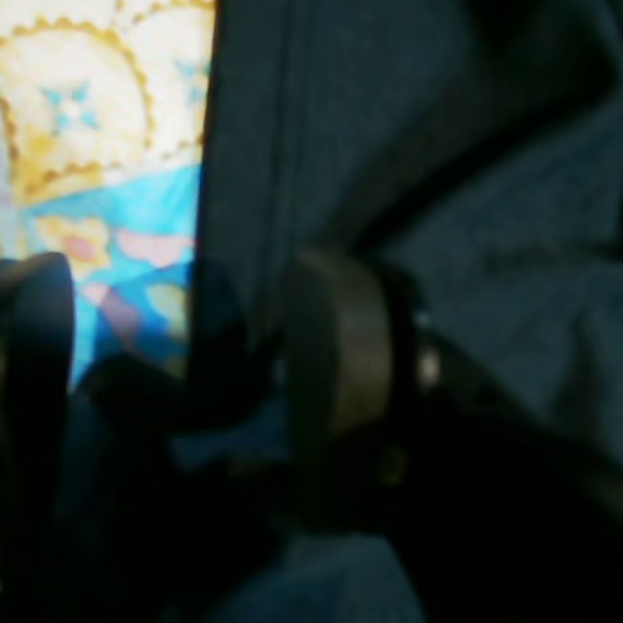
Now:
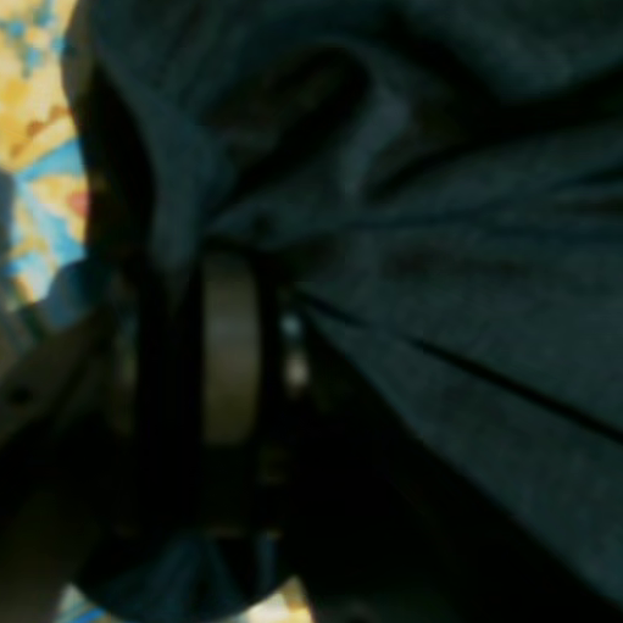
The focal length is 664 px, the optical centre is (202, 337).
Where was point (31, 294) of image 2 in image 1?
hidden
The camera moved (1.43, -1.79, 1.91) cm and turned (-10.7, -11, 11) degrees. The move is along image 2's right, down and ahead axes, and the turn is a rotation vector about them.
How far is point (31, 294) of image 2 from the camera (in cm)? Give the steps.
Match in image 1: hidden, so can't triangulate
Depth by eye ≈ 11.4 cm
